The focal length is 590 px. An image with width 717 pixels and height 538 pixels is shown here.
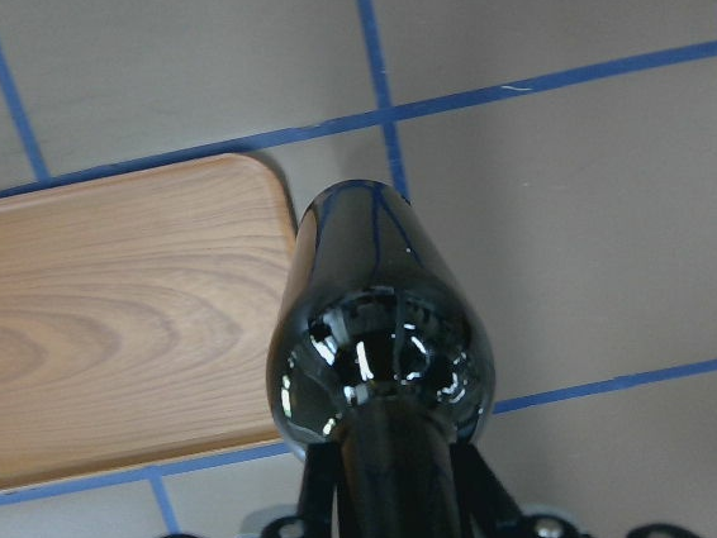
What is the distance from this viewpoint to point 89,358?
44.5cm

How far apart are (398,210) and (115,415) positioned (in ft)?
1.04

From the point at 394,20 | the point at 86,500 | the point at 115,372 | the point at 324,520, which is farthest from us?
the point at 86,500

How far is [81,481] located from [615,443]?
1.445 feet

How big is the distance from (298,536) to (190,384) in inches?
14.44

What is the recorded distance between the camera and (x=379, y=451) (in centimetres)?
13.7

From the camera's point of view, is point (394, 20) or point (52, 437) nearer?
point (394, 20)

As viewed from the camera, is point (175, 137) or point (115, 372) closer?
point (175, 137)

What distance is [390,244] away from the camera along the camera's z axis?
21.5cm

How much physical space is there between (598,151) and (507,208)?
7.4 cm

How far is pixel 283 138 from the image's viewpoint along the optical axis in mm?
407

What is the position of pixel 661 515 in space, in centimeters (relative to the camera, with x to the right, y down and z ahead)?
(26.3, 21.4, 51.2)

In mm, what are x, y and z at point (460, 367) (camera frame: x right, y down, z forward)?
(30, 29, 172)

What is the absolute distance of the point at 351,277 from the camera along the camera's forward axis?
18.6 centimetres

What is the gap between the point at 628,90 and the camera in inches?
16.10

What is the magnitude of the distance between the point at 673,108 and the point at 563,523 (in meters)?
0.39

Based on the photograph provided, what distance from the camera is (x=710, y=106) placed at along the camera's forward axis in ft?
1.36

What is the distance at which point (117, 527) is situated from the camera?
1.611ft

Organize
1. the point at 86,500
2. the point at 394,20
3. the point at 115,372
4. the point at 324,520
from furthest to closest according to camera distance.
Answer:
the point at 86,500 → the point at 115,372 → the point at 394,20 → the point at 324,520

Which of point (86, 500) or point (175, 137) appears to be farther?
point (86, 500)

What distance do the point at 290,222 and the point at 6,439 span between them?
0.29 m

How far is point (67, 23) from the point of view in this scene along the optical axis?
38.0cm

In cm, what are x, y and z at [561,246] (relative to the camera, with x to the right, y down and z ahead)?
(15.1, -1.7, 43.9)
